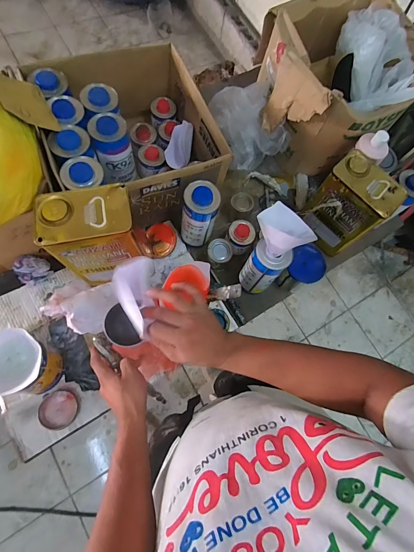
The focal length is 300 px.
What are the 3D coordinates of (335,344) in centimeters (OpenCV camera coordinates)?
(66.8, 35.4, 151.2)

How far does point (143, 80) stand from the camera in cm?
80.2

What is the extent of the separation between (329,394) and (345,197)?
0.472 metres

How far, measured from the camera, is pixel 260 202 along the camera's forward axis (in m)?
0.899

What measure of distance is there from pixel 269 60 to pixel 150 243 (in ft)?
1.966

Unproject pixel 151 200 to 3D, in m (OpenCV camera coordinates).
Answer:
(-0.129, -0.178, 0.715)

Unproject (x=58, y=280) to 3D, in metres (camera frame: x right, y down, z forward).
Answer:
(-0.362, 0.012, 0.754)

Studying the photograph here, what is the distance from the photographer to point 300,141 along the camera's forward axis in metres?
0.822

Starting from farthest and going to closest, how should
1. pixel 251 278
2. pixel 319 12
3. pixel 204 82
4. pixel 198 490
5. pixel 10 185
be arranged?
pixel 204 82 > pixel 319 12 > pixel 251 278 > pixel 10 185 > pixel 198 490

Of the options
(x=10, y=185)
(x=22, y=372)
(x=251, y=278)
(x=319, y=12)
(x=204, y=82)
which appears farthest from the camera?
(x=204, y=82)

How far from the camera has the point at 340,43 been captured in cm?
80.1

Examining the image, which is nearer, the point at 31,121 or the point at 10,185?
the point at 10,185

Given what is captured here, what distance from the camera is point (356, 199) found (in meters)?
0.663

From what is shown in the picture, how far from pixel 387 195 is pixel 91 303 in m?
0.716

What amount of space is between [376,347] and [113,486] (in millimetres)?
1513

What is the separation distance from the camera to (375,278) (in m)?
1.673

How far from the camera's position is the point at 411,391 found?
0.322 m

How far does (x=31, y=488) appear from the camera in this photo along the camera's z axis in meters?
1.173

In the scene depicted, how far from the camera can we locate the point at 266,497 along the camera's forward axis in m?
0.277

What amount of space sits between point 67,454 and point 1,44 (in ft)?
7.138

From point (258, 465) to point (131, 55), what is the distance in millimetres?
882

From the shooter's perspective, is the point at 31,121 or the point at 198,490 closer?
the point at 198,490

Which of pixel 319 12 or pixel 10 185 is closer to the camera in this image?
pixel 10 185
